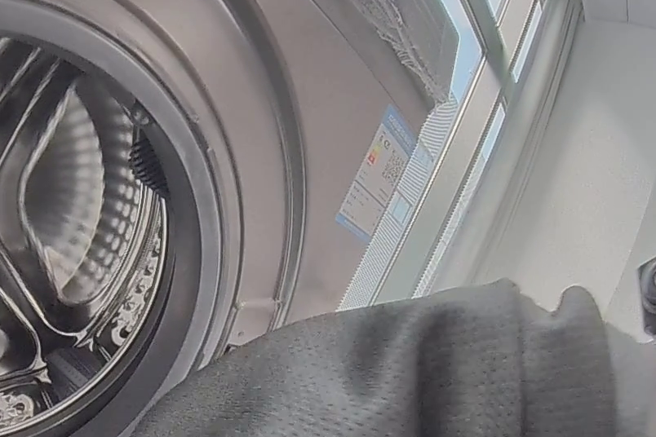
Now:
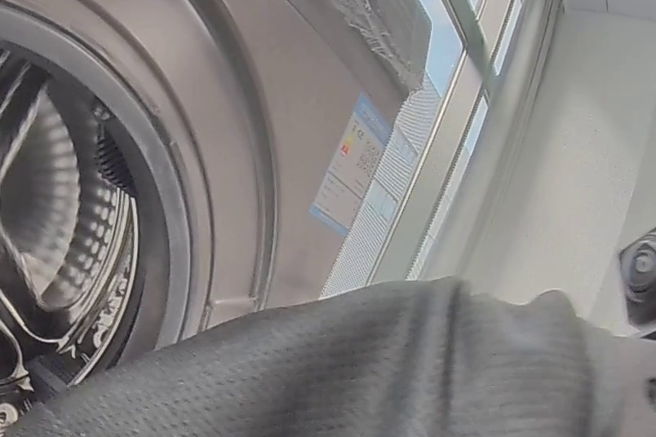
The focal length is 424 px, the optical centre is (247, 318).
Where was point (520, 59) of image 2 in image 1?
[539, 67]
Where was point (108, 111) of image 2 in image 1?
[149, 116]
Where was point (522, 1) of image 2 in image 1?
[543, 8]
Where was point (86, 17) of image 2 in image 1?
[130, 23]
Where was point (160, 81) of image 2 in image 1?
[198, 88]
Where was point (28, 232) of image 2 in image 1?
[50, 226]
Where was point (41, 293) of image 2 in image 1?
[62, 286]
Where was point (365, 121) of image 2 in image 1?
[392, 132]
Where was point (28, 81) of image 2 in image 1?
[58, 77]
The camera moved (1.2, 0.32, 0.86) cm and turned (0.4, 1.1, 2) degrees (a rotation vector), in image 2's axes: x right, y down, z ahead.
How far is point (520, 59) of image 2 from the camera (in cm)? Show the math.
Same point in image 1: (539, 67)
Lens distortion: too large to triangulate
Depth by eye ≈ 189.4 cm
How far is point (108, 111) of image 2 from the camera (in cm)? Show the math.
Same point in image 1: (149, 116)
Lens distortion: too large to triangulate
Depth by eye ≈ 20.7 cm
